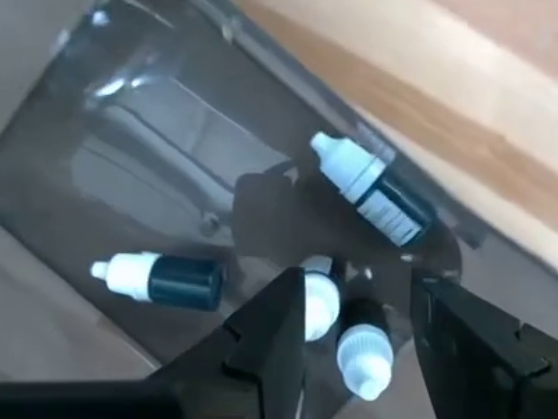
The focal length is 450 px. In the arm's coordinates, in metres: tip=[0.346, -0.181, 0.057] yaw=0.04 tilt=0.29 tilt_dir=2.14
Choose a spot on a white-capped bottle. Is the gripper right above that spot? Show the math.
White-capped bottle: at (363, 352)
Where the gripper would land: (372, 238)
Gap right in the image ≈ -0.001 m
Gap up in the image ≈ -0.028 m
Image right, in the arm's axes = (cos(yaw), sin(yaw)) = (cos(0.04), sin(0.04)) = (0.999, 0.040)
Image up, in the arm's axes = (-sin(yaw), cos(yaw)) = (-0.040, 0.999)
Move = gap right * image right + gap up * image up = -0.001 * (0.999, 0.040) + (-0.028) * (-0.040, 0.999) = (0.000, -0.028) m
New position = tip + move = (0.346, -0.181) + (0.000, -0.028) = (0.346, -0.209) m
Distance to move = sqrt(0.000^2 + (-0.028)^2) = 0.028 m
Lined up (within 0.02 m)? 0.028 >= 0.02, so no
